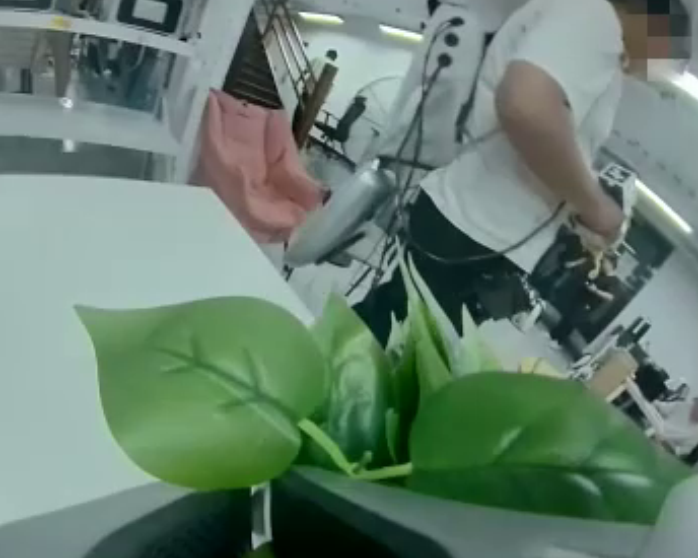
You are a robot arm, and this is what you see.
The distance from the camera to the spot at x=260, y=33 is 15ft.
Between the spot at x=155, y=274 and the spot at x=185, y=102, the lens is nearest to the spot at x=155, y=274.
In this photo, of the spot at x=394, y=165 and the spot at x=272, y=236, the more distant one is the spot at x=272, y=236.
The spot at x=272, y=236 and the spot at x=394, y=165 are 3ft apart.
